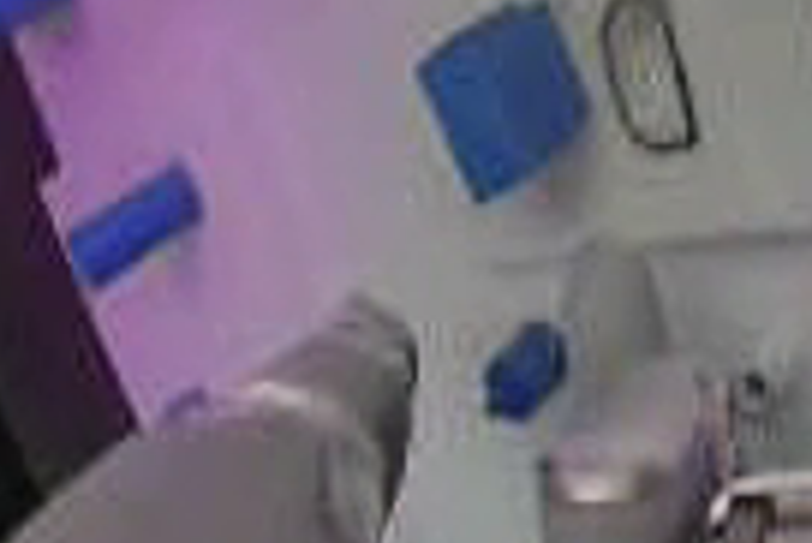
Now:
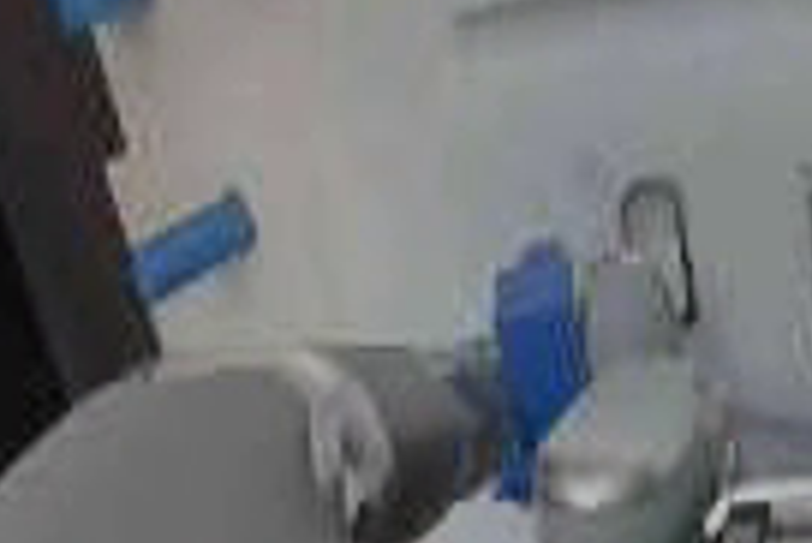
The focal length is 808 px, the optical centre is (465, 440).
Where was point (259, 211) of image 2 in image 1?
[202, 175]
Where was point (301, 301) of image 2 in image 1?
[253, 250]
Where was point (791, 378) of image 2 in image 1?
[811, 175]
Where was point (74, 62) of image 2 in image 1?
out of view
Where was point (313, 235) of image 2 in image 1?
[261, 178]
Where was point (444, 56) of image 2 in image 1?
out of view
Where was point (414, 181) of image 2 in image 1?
[366, 84]
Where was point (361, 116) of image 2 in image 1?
[301, 30]
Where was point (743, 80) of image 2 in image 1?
out of view
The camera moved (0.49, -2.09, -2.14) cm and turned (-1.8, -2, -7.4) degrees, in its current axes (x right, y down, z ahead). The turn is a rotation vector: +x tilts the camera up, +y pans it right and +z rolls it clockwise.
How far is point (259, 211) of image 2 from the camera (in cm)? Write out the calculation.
Same point in image 1: (202, 175)
Lens distortion: too large to triangulate
Estimated depth ≈ 25.3 cm
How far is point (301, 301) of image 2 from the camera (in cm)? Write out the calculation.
Same point in image 1: (253, 250)
Lens distortion: too large to triangulate
Estimated depth ≈ 25.6 cm
